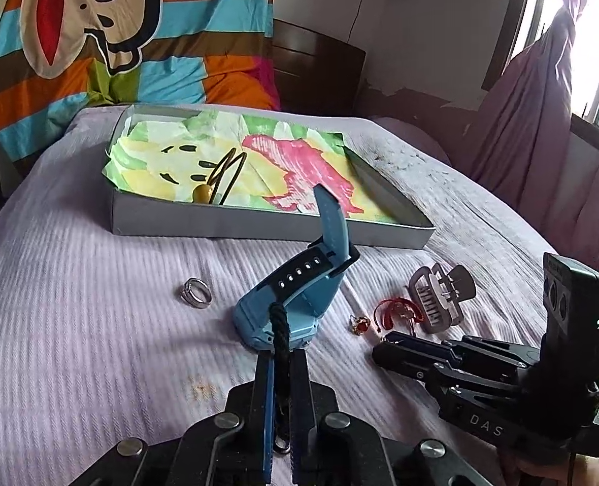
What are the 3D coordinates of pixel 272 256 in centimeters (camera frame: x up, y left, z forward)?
(-1.0, 2.1, 24.2)

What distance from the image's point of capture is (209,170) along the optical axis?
1.049 feet

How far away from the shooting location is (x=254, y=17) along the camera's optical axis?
3.990ft

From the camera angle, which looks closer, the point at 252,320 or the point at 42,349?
the point at 42,349

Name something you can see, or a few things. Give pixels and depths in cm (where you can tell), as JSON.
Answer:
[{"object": "silver ring", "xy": [196, 292]}, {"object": "blue watch", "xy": [291, 302]}, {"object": "yellow bead", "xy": [202, 193], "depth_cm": 23.2}]

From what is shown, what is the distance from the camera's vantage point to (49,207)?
7.18 inches

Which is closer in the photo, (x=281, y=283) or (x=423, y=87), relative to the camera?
(x=281, y=283)

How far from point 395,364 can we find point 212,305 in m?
0.123

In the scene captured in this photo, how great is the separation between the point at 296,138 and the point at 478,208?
348mm

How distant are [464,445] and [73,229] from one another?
29.4 centimetres

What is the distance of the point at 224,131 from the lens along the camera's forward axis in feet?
1.319

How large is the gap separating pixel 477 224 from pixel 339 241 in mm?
404

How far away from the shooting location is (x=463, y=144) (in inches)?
46.77

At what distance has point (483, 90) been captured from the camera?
1.082 metres

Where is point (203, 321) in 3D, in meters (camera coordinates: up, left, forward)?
(-0.043, 0.053, 0.164)

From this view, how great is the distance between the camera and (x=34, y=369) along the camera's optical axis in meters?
0.089

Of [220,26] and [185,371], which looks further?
[220,26]

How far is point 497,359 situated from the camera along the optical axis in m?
0.177
